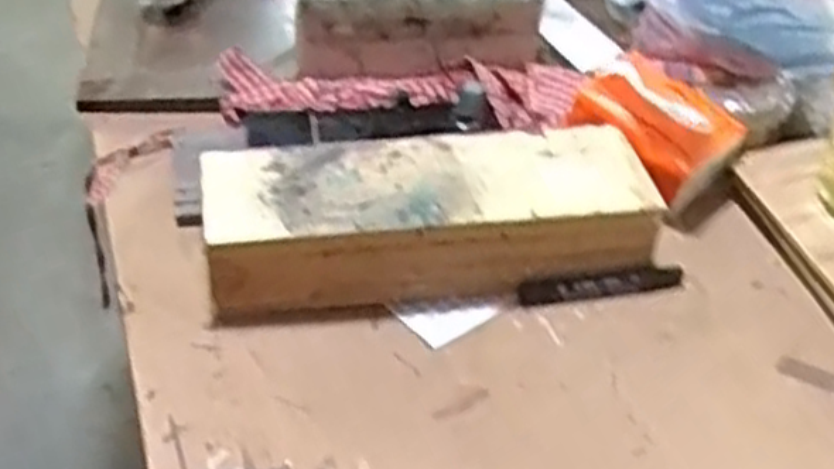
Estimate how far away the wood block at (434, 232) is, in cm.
78.9
